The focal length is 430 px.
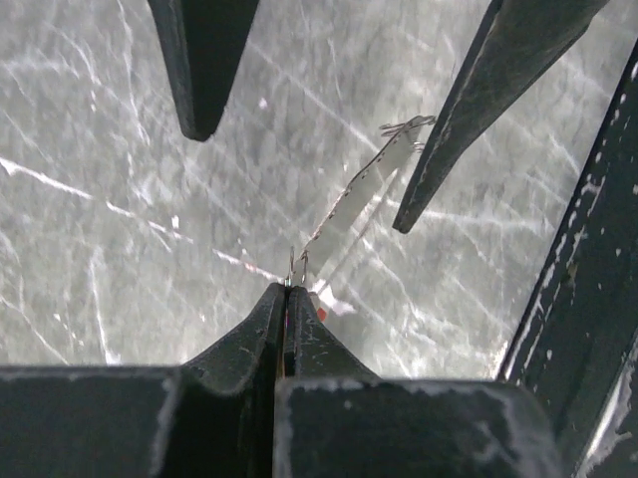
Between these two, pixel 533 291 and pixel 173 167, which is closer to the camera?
pixel 533 291

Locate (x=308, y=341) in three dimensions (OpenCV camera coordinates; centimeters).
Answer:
(-0.2, 2.2, 9.4)

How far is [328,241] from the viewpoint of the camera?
30.8 centimetres

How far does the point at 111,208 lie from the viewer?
33.9cm

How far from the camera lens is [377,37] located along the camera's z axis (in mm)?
310

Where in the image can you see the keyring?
(322, 230)

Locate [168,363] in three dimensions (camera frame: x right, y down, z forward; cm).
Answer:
(-11.4, 9.5, 32.4)

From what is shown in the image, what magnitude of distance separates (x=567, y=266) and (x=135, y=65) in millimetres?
352

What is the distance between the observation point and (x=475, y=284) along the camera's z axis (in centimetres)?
29.0

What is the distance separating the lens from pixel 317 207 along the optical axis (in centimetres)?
31.1

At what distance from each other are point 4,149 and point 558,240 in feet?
1.442

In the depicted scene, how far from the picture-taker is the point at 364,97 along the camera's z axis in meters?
0.309

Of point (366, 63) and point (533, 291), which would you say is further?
point (366, 63)

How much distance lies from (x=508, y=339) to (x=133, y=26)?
14.56 inches

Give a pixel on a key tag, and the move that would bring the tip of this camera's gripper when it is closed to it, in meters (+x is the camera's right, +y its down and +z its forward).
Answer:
[368, 197], offset (0.045, -0.048, 0.156)

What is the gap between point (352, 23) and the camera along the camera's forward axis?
1.028ft

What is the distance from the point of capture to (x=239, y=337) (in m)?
0.096

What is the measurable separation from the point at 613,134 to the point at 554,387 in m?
0.167
